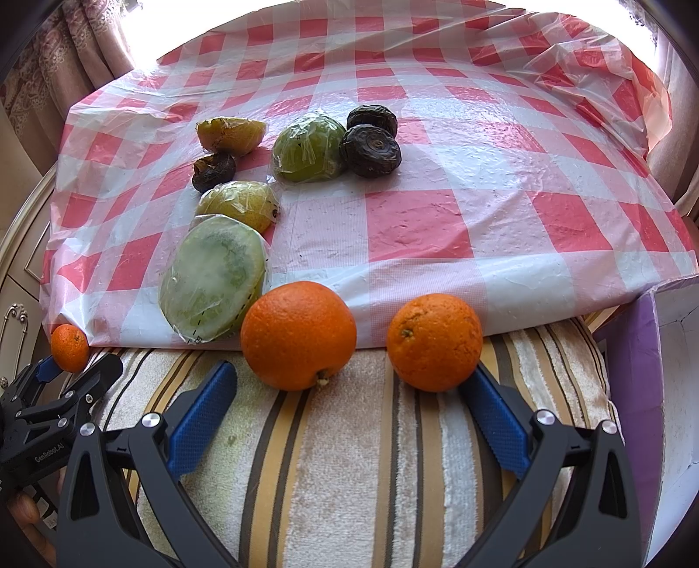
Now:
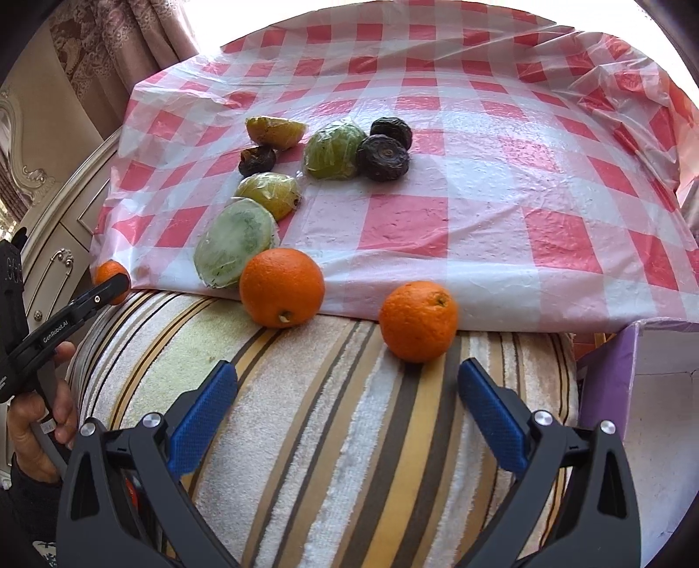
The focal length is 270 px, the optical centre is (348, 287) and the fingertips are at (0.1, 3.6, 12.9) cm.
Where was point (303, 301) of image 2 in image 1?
[342, 352]
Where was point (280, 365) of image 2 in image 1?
[331, 429]
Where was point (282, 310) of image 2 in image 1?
[318, 371]
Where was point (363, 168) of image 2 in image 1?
[352, 163]
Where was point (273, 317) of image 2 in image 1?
[308, 382]
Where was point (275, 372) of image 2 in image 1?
[328, 440]
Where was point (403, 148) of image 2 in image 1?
[392, 138]
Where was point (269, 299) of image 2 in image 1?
[299, 365]
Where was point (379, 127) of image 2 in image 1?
[360, 117]
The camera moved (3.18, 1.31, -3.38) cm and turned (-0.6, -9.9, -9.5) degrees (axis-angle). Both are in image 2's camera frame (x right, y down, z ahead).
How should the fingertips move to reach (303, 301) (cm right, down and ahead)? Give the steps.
In image 1: (342, 352)
Lens distortion: small
Without the rotation = (342, 352) rotated by (0.6, 9.9, 9.5) degrees = (378, 352)
Parallax in x = 378 - 303 = 75 px
Pixels from centre = 378 - 348 = 30 px
Depth = (focal length × move right - pixels from centre × move ahead) / parallax = (270 × 3.18 - 30 × (-3.38)) / 75 = (858.6 - (-101.4)) / 75 = 960 / 75 = 12.8 cm
Right of the camera = (x - centre x) × depth / focal length = (303 - 348) × 12.8 / 270 = -2.1 cm
Down from the camera = (y - centre y) × depth / focal length = (301 - 287) × 12.8 / 270 = 0.7 cm
Offset = (right, down, depth) - fingertips = (-2.1, 0.7, 12.8) - (0.1, 3.6, 12.9) = (-2.2, -2.9, -0.1) cm
Between the fingers? no
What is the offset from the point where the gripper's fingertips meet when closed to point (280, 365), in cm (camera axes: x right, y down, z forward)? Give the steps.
In image 1: (331, 429)
Lens distortion: significant, but it mostly cancels in the depth
Without the rotation = (331, 429) rotated by (0.6, 9.9, 9.5) degrees = (355, 424)
Parallax in x = 355 - 280 = 75 px
Pixels from centre = 355 - 348 = 7 px
Depth = (focal length × move right - pixels from centre × move ahead) / parallax = (270 × 3.18 - 7 × (-3.38)) / 75 = (858.6 - (-23.66)) / 75 = 882.26 / 75 = 11.8 cm
Right of the camera ≈ -3.1 cm
Down from the camera ≈ 3.6 cm
Offset = (right, down, depth) - fingertips = (-3.1, 3.6, 11.8) - (0.1, 3.6, 12.9) = (-3.2, 0.0, -1.1) cm
Between the fingers? maybe
